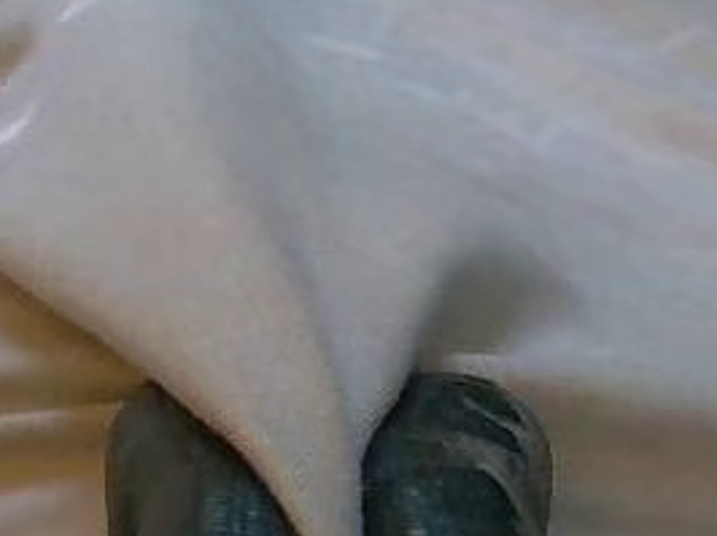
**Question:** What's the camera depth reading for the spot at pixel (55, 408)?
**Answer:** 11.6 cm

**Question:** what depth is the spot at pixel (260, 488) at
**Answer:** 6.9 cm

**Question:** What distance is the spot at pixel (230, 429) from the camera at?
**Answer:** 7.5 cm

